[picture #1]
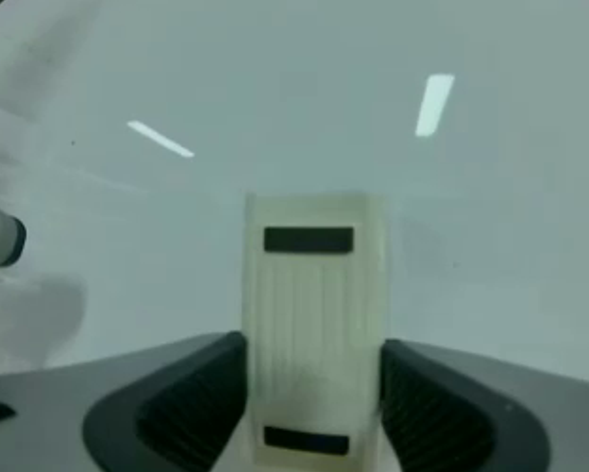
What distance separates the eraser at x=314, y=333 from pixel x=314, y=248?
29mm
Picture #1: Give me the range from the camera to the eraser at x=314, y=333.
98mm
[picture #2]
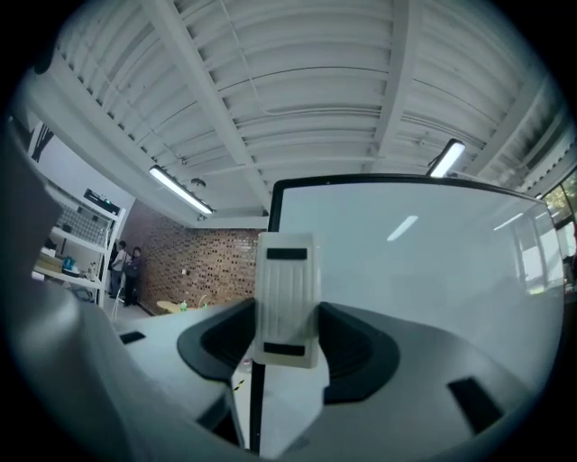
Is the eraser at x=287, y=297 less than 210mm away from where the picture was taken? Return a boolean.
True
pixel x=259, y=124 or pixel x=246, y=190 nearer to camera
Pixel x=259, y=124
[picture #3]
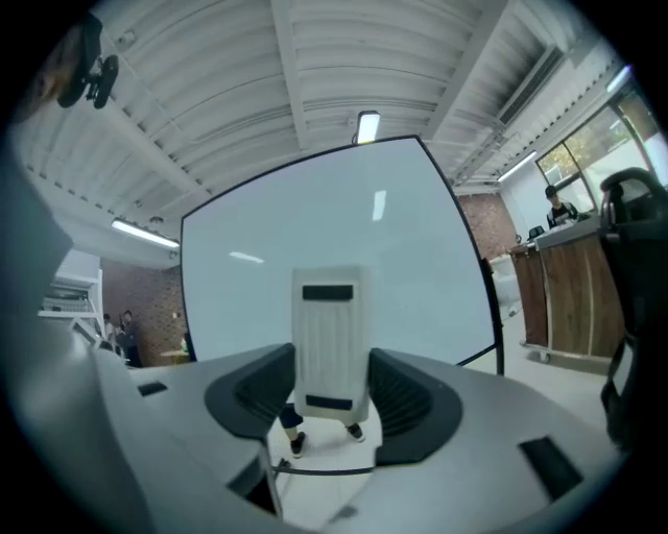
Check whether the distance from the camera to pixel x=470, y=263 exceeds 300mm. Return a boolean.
True
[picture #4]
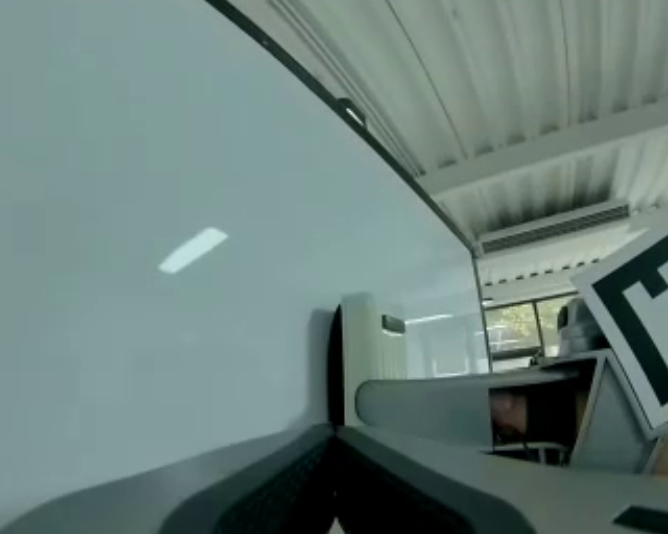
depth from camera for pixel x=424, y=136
1970mm
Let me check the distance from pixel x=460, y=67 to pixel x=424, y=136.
557mm
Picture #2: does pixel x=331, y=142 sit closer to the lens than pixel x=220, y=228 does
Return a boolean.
True
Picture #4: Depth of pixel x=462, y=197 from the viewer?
2617mm
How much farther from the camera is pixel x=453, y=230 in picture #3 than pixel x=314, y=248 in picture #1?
363mm
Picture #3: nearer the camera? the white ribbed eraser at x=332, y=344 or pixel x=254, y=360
Pixel x=254, y=360
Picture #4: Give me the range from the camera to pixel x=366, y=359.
195mm
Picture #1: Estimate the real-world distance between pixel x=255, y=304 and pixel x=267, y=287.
8mm
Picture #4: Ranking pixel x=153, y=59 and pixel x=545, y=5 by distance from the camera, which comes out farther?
Pixel x=545, y=5
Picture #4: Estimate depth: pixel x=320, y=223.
250mm
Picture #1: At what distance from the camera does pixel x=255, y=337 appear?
103mm
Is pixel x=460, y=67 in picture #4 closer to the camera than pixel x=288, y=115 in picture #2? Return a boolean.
False
